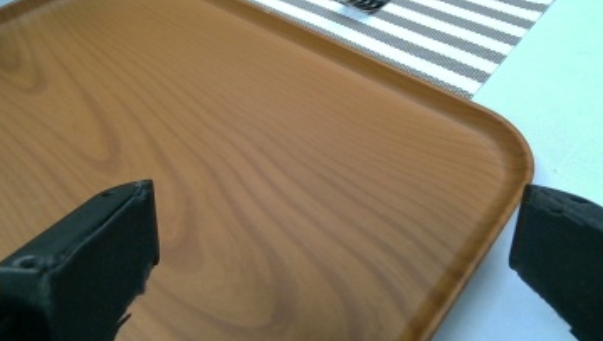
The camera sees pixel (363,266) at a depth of 0.15m.
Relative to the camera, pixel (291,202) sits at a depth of 0.17m.
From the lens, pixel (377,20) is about 0.26m away.
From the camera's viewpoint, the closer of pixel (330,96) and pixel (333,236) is pixel (333,236).
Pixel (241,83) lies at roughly 0.22m from the camera.
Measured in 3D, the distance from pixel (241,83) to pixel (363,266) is 0.13m.
